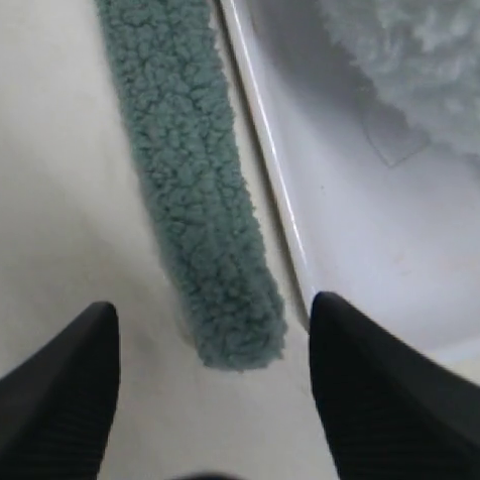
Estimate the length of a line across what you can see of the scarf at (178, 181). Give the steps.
Actual span ≈ 3.3 cm
Edge pixels: (141, 191), (241, 166)
Apparent span = √((241 − 141)² + (191 − 166)²) = 103 px
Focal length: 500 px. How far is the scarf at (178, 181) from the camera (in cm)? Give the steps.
Depth = focal length × actual span / apparent span = 500 × 3.3 / 103 = 16.0 cm
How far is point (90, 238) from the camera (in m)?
0.163
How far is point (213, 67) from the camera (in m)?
0.157
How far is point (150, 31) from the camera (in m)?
0.156
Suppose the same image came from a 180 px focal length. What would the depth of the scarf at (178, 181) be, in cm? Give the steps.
Depth = focal length × actual span / apparent span = 180 × 3.3 / 103 = 5.8 cm
